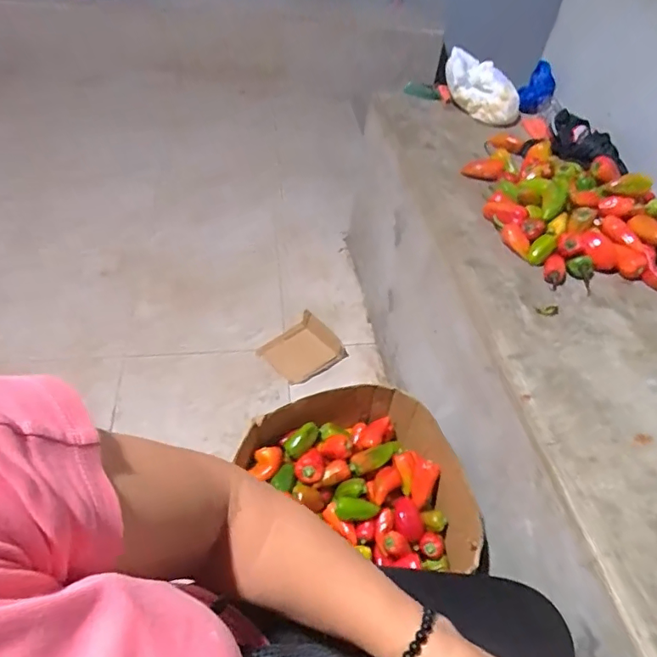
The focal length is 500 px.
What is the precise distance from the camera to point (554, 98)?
114.0cm

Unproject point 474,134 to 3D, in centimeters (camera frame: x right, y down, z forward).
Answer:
(32.8, -43.6, 111.9)

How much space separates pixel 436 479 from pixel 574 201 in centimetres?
53.7

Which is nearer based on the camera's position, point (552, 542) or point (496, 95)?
point (552, 542)

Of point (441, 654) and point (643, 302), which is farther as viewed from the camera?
point (643, 302)

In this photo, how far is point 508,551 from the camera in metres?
0.669

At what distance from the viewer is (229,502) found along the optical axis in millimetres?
334

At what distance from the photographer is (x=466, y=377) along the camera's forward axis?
2.620 feet

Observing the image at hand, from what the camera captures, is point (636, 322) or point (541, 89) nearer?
point (636, 322)

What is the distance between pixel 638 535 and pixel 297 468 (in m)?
0.483

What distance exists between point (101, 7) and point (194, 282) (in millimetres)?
1247

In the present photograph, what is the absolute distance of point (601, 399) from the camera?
2.234 ft

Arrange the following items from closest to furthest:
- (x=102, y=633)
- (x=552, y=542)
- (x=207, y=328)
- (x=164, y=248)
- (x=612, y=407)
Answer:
(x=102, y=633) < (x=552, y=542) < (x=612, y=407) < (x=207, y=328) < (x=164, y=248)

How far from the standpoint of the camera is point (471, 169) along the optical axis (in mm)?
998

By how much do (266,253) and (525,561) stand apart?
44.58 inches

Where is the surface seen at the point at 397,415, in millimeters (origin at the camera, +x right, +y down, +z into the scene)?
(127, 160, 914)

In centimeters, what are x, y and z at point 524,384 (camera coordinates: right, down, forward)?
(26.7, 7.6, 67.8)

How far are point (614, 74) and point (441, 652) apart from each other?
3.646 ft

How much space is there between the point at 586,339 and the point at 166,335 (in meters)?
0.994

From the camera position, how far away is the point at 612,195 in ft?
2.870

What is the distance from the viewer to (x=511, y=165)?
1.014 metres

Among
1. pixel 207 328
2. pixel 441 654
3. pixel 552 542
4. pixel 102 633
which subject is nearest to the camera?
pixel 102 633

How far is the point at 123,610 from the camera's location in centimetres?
18.9
